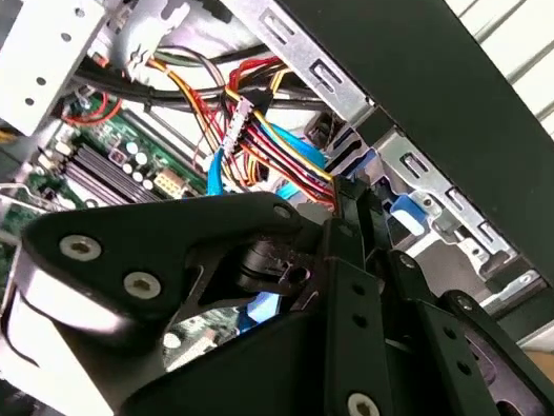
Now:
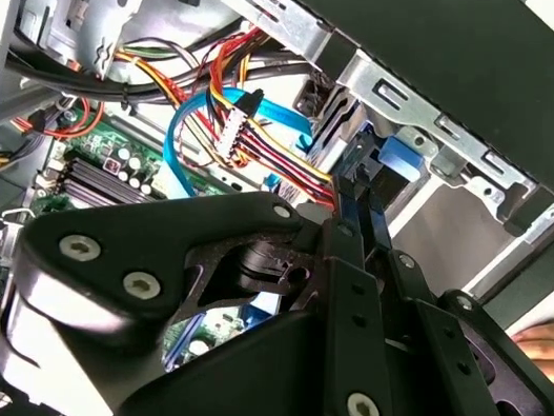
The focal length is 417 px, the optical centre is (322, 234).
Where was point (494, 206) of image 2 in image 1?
[479, 264]
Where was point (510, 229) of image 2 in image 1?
[489, 286]
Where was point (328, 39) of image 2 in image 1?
[371, 112]
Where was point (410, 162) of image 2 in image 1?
[416, 218]
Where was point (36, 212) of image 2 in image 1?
[31, 189]
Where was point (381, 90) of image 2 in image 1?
[406, 160]
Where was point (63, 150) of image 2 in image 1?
[71, 133]
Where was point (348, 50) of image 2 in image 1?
[387, 124]
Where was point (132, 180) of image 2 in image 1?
[136, 174]
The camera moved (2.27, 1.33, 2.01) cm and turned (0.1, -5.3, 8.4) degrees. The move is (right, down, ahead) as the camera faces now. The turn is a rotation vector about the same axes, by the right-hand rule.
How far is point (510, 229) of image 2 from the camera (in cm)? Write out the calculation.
Match in image 1: (489, 286)
Lens distortion: small
Without the rotation = (489, 286) rotated by (-0.1, 5.3, -8.4) degrees = (542, 260)
Disparity in x = 542 − 510 = 32 px
Pixels from centre = 542 − 322 = 220 px
Depth = (focal length × move right − pixels from centre × move ahead) ÷ disparity = (417 × 2.27 − 220 × 2.01) ÷ 32 = (946.59 − 442.2) ÷ 32 = 504.39 ÷ 32 = 15.8 cm
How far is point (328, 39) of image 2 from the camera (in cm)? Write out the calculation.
Match in image 1: (371, 112)
Lens distortion: small
Without the rotation = (371, 112) rotated by (-0.1, 5.3, -8.4) degrees = (392, 102)
Disparity in x = 392 − 328 = 64 px
Pixels from centre = 392 − 322 = 70 px
Depth = (focal length × move right − pixels from centre × move ahead) ÷ disparity = (417 × 2.27 − 70 × 2.01) ÷ 64 = (946.59 − 140.7) ÷ 64 = 805.89 ÷ 64 = 12.6 cm
